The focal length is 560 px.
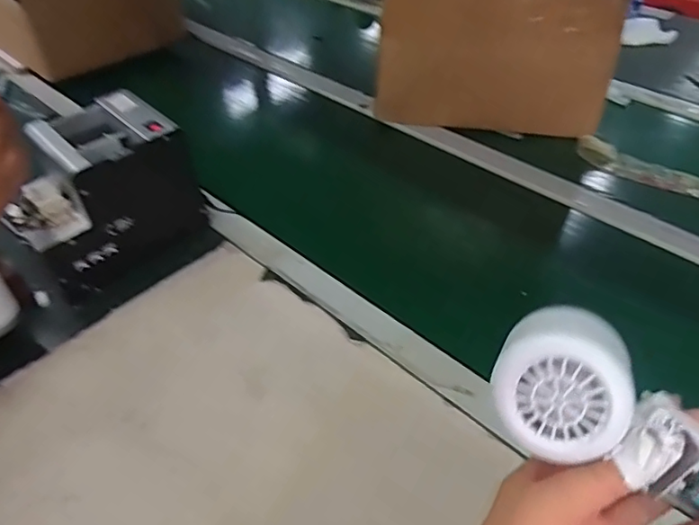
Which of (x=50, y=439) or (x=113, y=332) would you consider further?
(x=113, y=332)

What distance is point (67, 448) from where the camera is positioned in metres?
0.481

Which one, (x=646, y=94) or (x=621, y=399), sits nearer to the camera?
(x=621, y=399)

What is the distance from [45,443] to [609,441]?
0.448 metres

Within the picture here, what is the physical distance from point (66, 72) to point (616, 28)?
940 mm

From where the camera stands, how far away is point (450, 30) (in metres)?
0.761

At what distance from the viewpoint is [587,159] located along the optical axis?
0.814 m

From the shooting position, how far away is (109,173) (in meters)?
0.568

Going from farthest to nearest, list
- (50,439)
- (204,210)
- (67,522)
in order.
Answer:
(204,210) > (50,439) > (67,522)

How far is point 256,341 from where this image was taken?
573 mm

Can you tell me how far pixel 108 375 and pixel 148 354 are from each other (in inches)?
1.57

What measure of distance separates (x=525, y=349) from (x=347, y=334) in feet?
1.116

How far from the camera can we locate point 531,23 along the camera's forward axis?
737 millimetres

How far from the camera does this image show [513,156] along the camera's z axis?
0.867 meters

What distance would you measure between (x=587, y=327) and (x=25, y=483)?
446 mm

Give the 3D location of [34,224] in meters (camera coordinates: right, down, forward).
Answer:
(-0.332, -0.041, 0.601)

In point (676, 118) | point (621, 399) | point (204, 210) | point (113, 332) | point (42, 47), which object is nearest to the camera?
point (621, 399)

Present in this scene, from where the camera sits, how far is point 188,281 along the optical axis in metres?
0.631

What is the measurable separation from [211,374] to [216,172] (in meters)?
0.495

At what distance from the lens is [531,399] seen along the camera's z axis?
0.786 feet

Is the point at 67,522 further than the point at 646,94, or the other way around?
the point at 646,94

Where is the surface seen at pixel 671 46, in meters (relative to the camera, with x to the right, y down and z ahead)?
(0.644, -0.432, 1.092)

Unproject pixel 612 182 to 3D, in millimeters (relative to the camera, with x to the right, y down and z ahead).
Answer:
(386, -118, 810)
